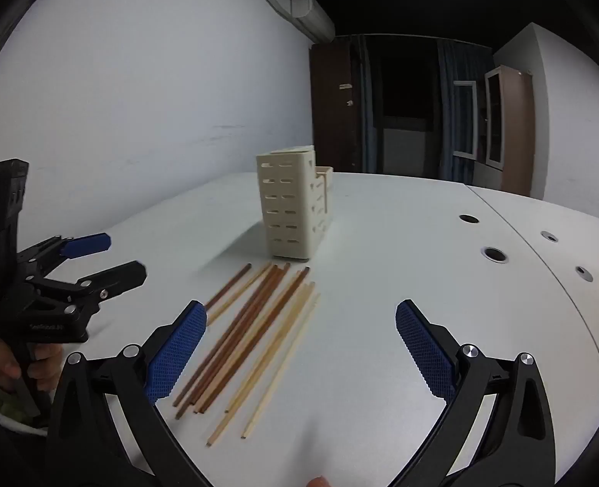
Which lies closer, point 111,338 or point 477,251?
point 111,338

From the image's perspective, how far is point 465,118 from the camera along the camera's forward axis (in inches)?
87.10

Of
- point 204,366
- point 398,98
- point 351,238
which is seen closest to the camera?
point 204,366

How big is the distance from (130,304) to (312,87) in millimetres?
2674

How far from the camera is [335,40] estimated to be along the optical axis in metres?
2.381

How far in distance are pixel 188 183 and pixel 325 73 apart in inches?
79.26

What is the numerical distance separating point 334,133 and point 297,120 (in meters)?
0.490

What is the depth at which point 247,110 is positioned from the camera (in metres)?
1.374

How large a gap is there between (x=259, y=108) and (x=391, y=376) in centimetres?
175.1

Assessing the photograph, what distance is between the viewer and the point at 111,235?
49.3cm

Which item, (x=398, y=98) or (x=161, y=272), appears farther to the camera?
(x=398, y=98)

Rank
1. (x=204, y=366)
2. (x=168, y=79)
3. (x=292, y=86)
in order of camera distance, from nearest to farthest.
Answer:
(x=204, y=366), (x=168, y=79), (x=292, y=86)

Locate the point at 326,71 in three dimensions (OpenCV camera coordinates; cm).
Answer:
(29.6, -185.1, 204.5)

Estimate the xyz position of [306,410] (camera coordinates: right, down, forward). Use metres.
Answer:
(0.006, 0.127, 0.146)

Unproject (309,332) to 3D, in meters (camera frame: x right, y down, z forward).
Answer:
(0.010, 0.087, 0.222)

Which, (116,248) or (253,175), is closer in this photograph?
(116,248)

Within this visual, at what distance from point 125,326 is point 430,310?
361mm

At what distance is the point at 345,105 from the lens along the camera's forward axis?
214.5 cm

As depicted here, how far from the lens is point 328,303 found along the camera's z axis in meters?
0.261

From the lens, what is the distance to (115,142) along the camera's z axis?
0.647 meters

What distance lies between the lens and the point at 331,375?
0.575ft

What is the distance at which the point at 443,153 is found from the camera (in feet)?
8.553

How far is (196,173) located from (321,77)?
191.7 centimetres
